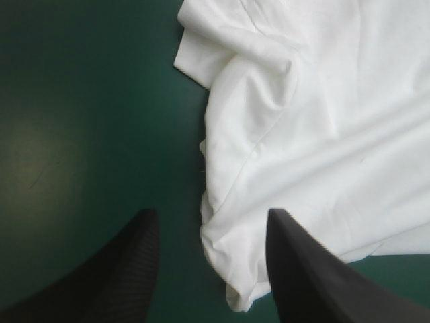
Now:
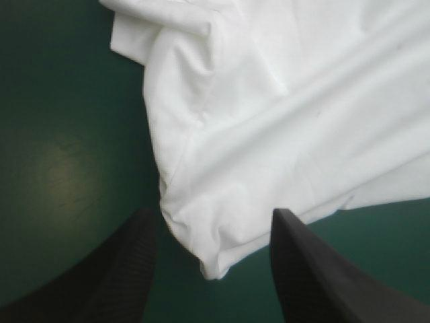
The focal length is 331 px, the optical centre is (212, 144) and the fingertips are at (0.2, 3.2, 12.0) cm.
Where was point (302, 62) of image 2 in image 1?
[356, 109]
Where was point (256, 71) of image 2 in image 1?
[317, 112]
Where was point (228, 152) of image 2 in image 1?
[276, 186]
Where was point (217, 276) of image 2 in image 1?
[245, 309]
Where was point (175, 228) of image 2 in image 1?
[213, 256]
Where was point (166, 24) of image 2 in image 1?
[243, 53]
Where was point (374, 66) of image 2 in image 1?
[420, 125]
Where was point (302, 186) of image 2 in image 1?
[340, 228]
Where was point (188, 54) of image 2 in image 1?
[260, 86]
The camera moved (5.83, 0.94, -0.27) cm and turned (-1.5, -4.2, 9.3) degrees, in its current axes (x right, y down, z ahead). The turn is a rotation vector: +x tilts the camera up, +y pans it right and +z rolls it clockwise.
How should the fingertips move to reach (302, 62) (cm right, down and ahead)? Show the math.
Same point in image 1: (356, 109)
Lens distortion: small
Without the rotation = (356, 109) rotated by (1.5, 4.2, -9.3) degrees = (378, 73)
Shift in x = 378 − 302 = 76 px
Pixels from centre = 378 − 212 = 166 px
Depth = (focal length × move right − pixels from centre × move ahead) / shift = (331 × 5.83 − 166 × (-0.27)) / 76 = (1929.73 − (-44.82)) / 76 = 1974.55 / 76 = 26.0 cm
Right of the camera = (x − centre x) × depth / focal length = (302 − 212) × 26.0 / 331 = 7.1 cm
Down from the camera = (y − centre y) × depth / focal length = (62 − 144) × 26.0 / 331 = -6.4 cm
Offset = (right, down, depth) − fingertips = (7.1, -6.4, 26.0) − (0.2, 3.2, 12.0) = (6.9, -9.6, 14.0) cm
Between the fingers? no
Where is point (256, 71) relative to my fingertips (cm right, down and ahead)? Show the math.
Same point in image 1: (317, 112)
Lens distortion: small
Without the rotation = (317, 112) rotated by (1.5, 4.2, -9.3) degrees = (337, 83)
Shift in x = 337 − 256 = 81 px
Pixels from centre = 337 − 212 = 125 px
Depth = (focal length × move right − pixels from centre × move ahead) / shift = (331 × 5.83 − 125 × (-0.27)) / 81 = (1929.73 − (-33.75)) / 81 = 1963.48 / 81 = 24.2 cm
Right of the camera = (x − centre x) × depth / focal length = (256 − 212) × 24.2 / 331 = 3.2 cm
Down from the camera = (y − centre y) × depth / focal length = (71 − 144) × 24.2 / 331 = -5.3 cm
Offset = (right, down, depth) − fingertips = (3.2, -5.3, 24.2) − (0.2, 3.2, 12.0) = (3.0, -8.5, 12.2) cm
Between the fingers? no
